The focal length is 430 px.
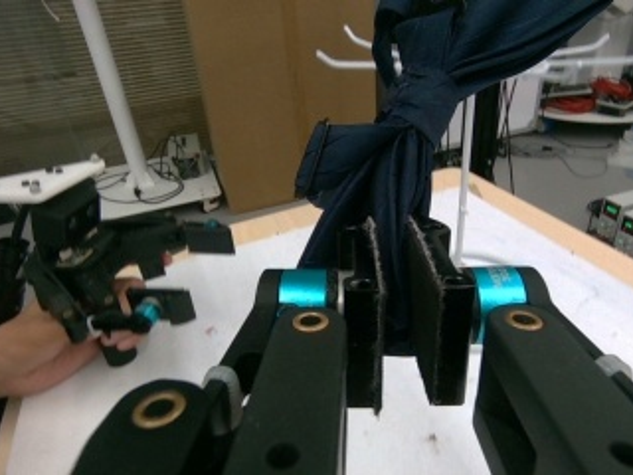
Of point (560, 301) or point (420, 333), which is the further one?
point (560, 301)

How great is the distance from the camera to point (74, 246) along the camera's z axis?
30.5 cm

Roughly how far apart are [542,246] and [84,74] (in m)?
2.323

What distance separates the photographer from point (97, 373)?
36.1 centimetres

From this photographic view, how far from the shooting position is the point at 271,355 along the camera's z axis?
6.2 cm

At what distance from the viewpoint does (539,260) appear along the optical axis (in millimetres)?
424

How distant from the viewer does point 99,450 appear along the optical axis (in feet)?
0.162

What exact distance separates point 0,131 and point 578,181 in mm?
2833

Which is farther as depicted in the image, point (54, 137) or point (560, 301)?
point (54, 137)

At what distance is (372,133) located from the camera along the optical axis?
0.103m

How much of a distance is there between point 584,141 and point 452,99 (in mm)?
2874

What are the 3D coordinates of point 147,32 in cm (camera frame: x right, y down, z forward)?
(-79.9, -97.5, 208.8)

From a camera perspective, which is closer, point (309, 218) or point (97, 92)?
point (309, 218)

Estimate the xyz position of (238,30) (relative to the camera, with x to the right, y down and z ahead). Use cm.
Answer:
(-29.2, -78.3, 164.2)

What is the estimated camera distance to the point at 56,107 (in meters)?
2.178

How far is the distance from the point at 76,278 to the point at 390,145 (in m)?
0.262

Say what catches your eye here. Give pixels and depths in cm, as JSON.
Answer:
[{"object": "cloth", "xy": [422, 119], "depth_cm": 10.5}]

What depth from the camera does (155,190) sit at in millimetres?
2078
